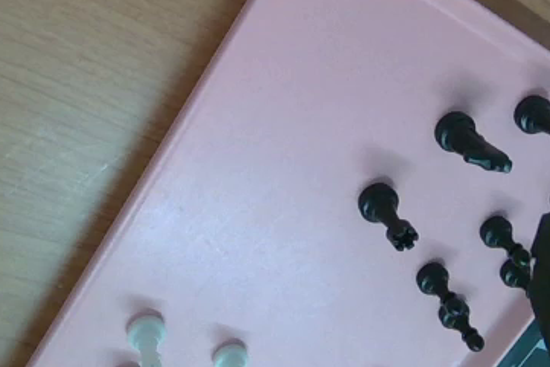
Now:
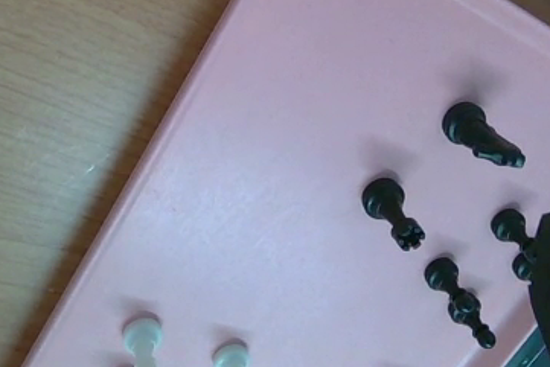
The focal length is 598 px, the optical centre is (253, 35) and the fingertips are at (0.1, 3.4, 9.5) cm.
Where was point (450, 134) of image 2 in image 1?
[442, 142]
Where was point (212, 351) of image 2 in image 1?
[212, 350]
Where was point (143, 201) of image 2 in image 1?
[153, 200]
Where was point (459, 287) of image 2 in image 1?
[449, 291]
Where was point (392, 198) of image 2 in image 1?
[387, 202]
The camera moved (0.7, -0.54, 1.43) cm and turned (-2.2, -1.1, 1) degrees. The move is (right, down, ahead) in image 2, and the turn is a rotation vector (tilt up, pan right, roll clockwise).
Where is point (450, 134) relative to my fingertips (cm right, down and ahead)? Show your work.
In image 1: (442, 142)
Lens distortion: small
Corrected for the turn = (442, 142) rotated by (2.2, 1.1, -1) degrees = (455, 116)
Parallax in y = 116 - 134 = -18 px
Pixels from centre = 116 - 35 = 81 px
Depth = (focal length · move down - pixels from centre · move ahead) / parallax = (598 · (-0.54) - 81 · 1.43) / (-18) = (-322.92 - 115.83) / (-18) = -438.75 / (-18) = 24.4 cm
Right of the camera = (x - centre x) · depth / focal length = (450 - 253) · 24.4 / 598 = 8.0 cm
Down from the camera = (y - centre y) · depth / focal length = (134 - 35) · 24.4 / 598 = 4.0 cm
Offset = (right, down, depth) - fingertips = (8.0, 4.0, 24.4) - (0.1, 3.4, 9.5) = (7.9, 0.6, 14.9) cm
Would closing now pinch that exact spot? no
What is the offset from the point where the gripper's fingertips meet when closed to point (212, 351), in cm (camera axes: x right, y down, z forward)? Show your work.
In image 1: (212, 350)
Lens distortion: small
Corrected for the turn = (212, 350) rotated by (2.2, 1.1, -1) degrees = (229, 321)
Parallax in y = 321 - 351 = -30 px
Pixels from centre = 321 - 35 = 286 px
Depth = (focal length · move down - pixels from centre · move ahead) / parallax = (598 · (-0.54) - 286 · 1.43) / (-30) = (-322.92 - 408.98) / (-30) = -731.9 / (-30) = 24.4 cm
Right of the camera = (x - centre x) · depth / focal length = (212 - 253) · 24.4 / 598 = -1.7 cm
Down from the camera = (y - centre y) · depth / focal length = (351 - 35) · 24.4 / 598 = 12.9 cm
Offset = (right, down, depth) - fingertips = (-1.7, 12.9, 24.4) - (0.1, 3.4, 9.5) = (-1.8, 9.5, 14.9) cm
Would closing now pinch that exact spot? no
